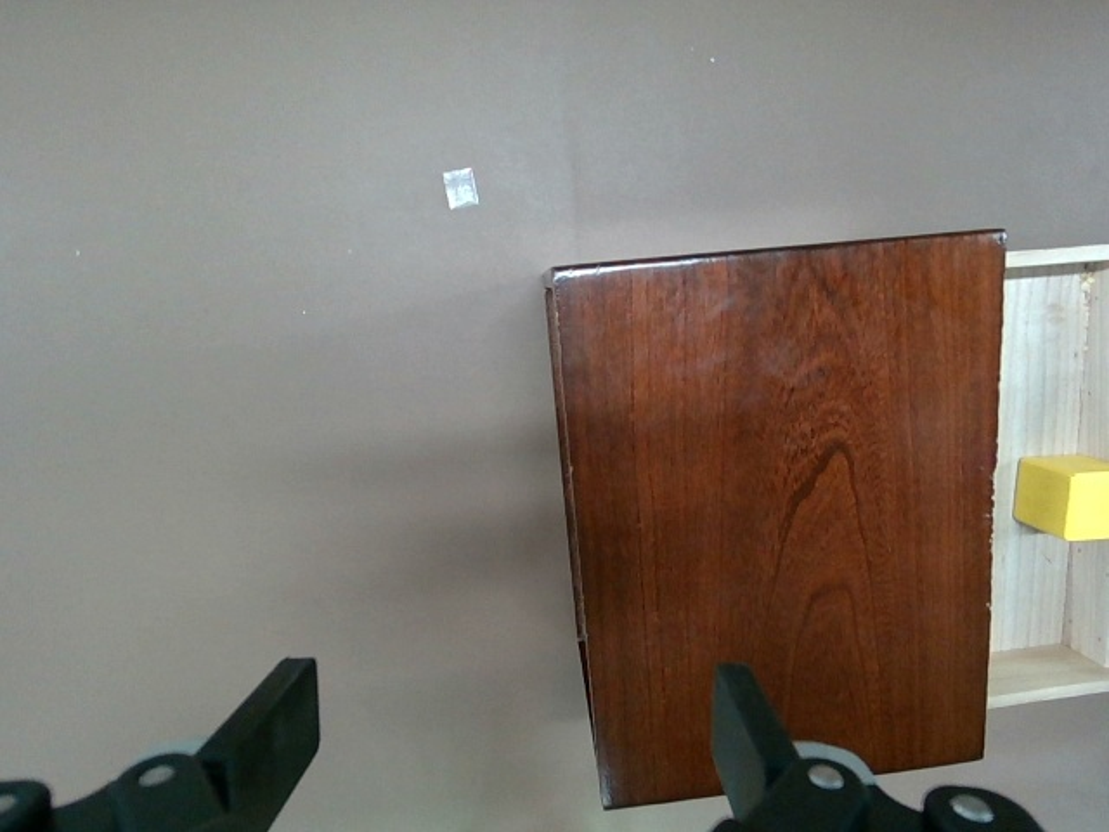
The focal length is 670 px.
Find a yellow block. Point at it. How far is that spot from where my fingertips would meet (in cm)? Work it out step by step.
Where the fingertips would meet: pixel (517, 677), depth ≈ 16.4 cm
Yellow block: pixel (1061, 489), depth ≈ 46.2 cm
Ahead = object depth - fingertip depth = 46.2 - 16.4 = 29.8 cm
Right of the fingertips ≈ 35.8 cm
Down from the fingertips ≈ -1.6 cm
Total distance = √(ahead² + right² + down²) = √(29.8² + 35.8² + (-1.6)²) = 46.6 cm
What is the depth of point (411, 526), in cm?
59.9
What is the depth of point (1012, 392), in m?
0.490
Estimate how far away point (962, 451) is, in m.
0.395
